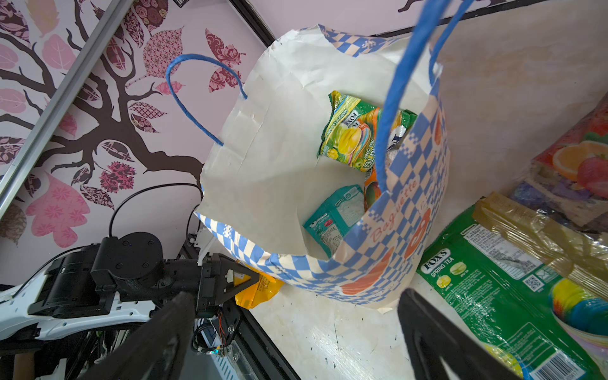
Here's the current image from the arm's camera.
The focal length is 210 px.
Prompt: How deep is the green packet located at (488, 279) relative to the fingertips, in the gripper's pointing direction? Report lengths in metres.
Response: About 0.112 metres.

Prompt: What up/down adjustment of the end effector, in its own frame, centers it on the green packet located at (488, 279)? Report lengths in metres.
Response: 0.115 metres down.

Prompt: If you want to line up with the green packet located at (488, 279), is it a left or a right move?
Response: Right.

